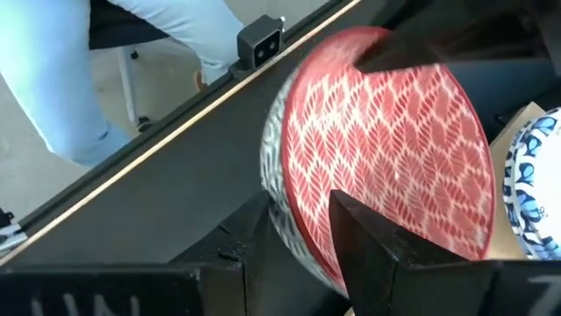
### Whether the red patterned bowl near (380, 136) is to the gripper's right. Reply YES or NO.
YES

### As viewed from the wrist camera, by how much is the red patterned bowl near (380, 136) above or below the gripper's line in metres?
Up 0.007 metres

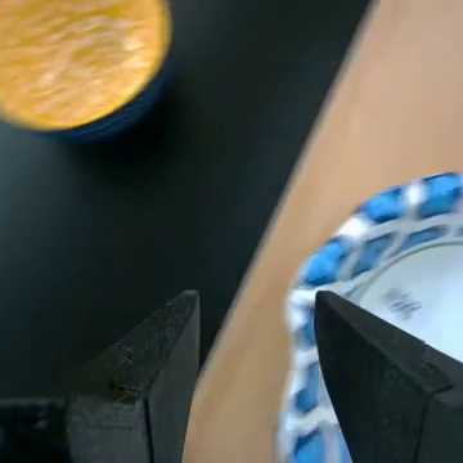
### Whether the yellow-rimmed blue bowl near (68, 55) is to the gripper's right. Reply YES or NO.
NO

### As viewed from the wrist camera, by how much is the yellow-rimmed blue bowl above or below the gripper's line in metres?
Up 0.076 metres

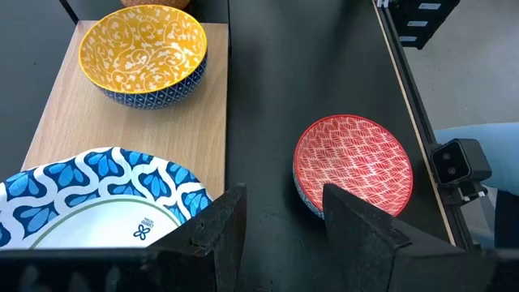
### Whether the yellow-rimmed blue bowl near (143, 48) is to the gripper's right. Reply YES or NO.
NO

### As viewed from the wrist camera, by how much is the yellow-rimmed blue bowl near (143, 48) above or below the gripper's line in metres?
Up 0.062 metres

